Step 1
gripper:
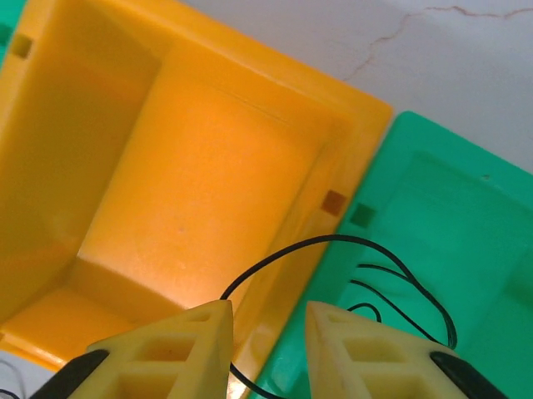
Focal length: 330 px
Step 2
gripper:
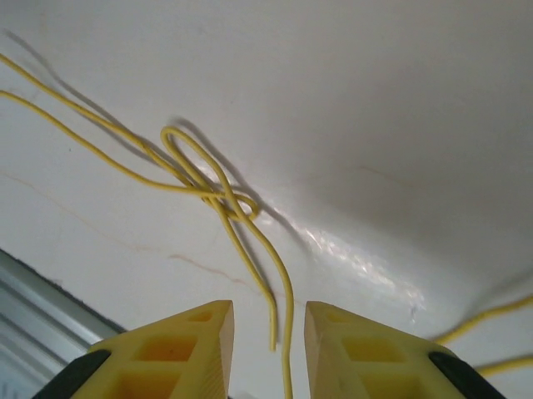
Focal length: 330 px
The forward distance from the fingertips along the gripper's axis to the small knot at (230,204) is six centimetres.
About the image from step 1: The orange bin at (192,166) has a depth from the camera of eighteen centimetres.
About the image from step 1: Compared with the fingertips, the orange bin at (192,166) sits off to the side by four centimetres left.
